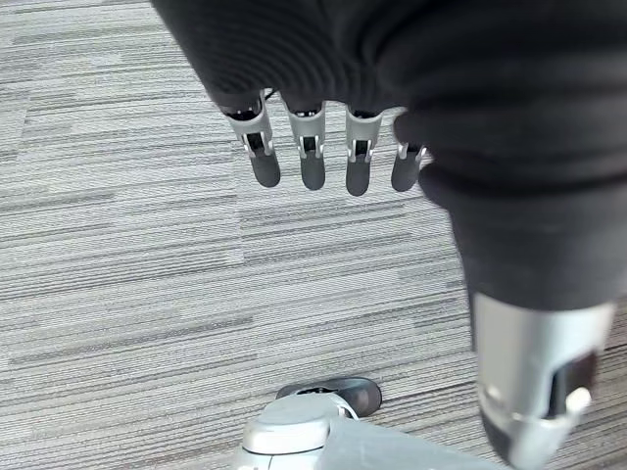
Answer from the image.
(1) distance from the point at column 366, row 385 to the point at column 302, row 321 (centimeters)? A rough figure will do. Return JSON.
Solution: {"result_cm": 15}
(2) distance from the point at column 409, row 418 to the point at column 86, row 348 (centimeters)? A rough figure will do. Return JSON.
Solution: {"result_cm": 56}
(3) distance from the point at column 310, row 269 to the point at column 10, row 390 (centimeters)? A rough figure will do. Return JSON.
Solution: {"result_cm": 53}
